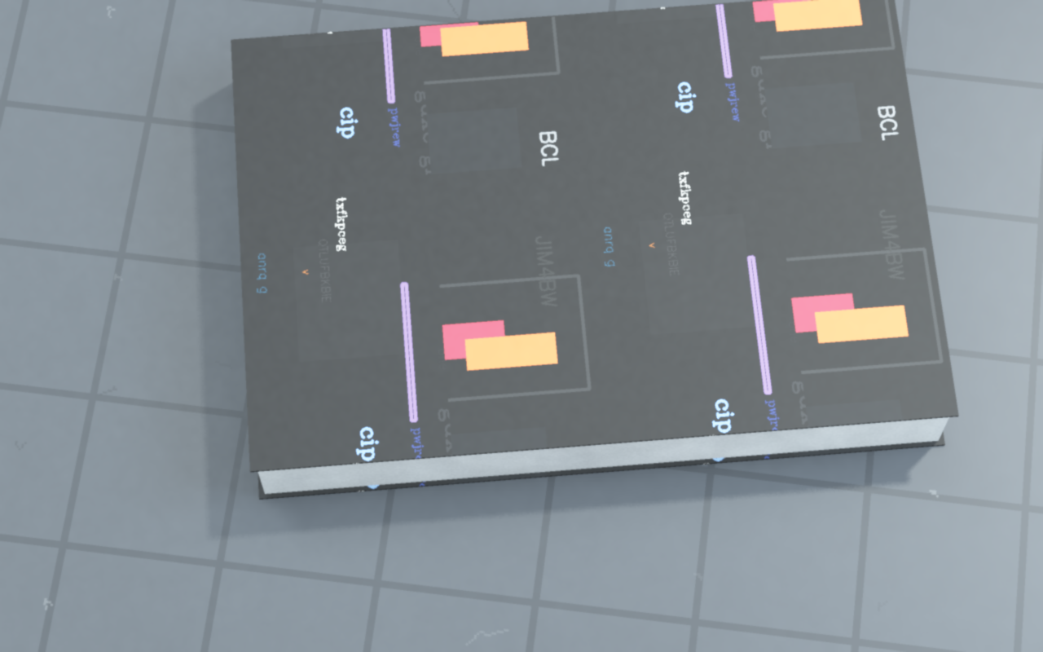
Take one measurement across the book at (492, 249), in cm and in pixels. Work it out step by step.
Actual span ~ 22.0 cm
Opposite edges: (241, 269), (927, 217)
Apparent span = sqrt((927 - 241)**2 + (269 - 217)**2) = 688 px
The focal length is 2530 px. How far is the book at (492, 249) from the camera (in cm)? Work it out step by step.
Distance = focal length * actual span / apparent span = 2530 * 22.0 / 688 = 80.9 cm
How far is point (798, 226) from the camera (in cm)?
81.1
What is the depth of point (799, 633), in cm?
79.1
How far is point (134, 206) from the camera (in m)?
0.846
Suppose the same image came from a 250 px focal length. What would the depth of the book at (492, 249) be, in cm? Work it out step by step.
Distance = focal length * actual span / apparent span = 250 * 22.0 / 688 = 8.0 cm
